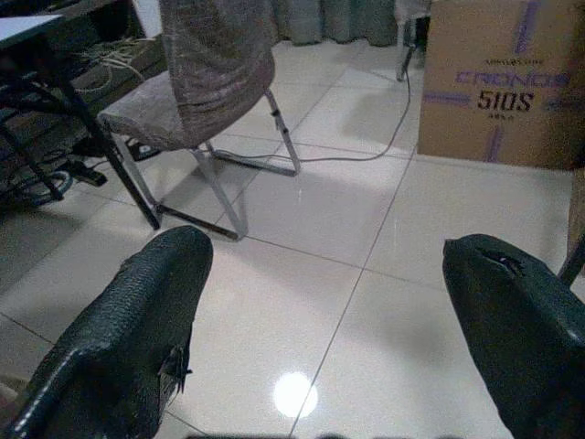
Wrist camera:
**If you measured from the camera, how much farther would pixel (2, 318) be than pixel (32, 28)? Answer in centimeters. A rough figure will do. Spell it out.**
thirty-five centimetres

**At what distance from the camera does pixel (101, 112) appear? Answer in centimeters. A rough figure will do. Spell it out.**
one hundred eleven centimetres

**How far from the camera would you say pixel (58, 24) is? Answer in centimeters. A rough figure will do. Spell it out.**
eighty-eight centimetres

